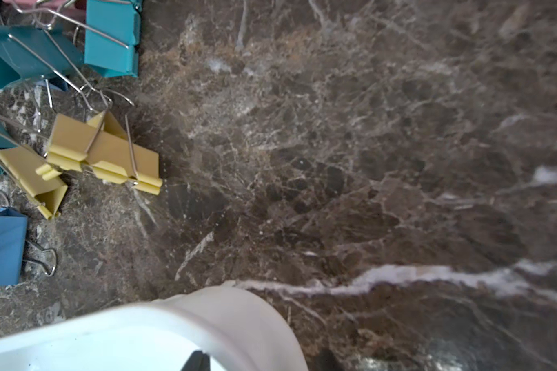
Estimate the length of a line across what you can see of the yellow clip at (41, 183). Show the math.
True size ~ 5.3 cm
Opposite edges: (14, 147), (59, 206)
Apparent size = sqrt((59 - 14)**2 + (206 - 147)**2) = 74 px
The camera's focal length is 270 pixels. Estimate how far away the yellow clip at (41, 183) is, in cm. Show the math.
Depth = focal length * true size / apparent size = 270 * 5.3 / 74 = 19.3 cm
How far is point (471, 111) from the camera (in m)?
0.110
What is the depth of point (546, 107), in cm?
10.2
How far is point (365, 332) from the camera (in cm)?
12.7
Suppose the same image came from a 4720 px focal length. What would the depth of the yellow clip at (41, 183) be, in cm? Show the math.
Depth = focal length * true size / apparent size = 4720 * 5.3 / 74 = 338.1 cm
